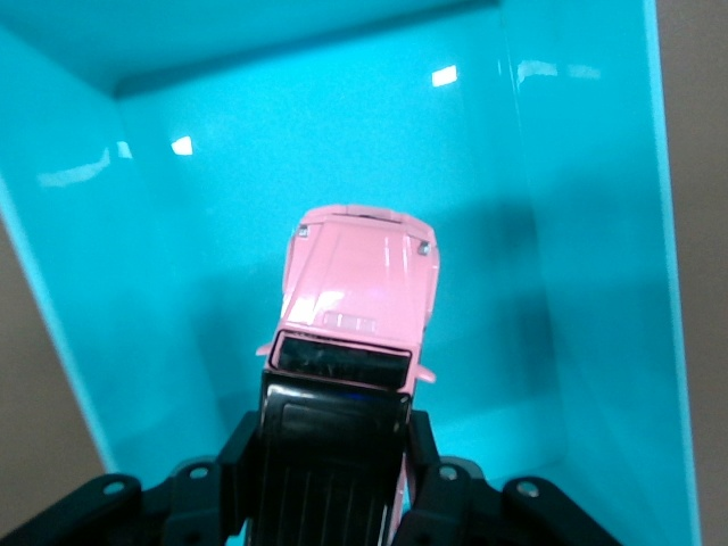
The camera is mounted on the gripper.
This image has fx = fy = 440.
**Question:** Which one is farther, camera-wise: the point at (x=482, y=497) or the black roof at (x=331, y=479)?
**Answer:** black roof at (x=331, y=479)

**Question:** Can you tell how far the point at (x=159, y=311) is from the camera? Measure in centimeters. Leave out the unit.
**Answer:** 20.8

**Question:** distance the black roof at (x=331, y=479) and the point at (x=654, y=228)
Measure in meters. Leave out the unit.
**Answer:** 0.143

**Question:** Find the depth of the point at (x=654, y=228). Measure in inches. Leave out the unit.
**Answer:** 6.2

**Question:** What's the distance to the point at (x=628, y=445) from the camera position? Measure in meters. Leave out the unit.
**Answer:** 0.209

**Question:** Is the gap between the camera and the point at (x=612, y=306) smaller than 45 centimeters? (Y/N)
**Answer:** Y.

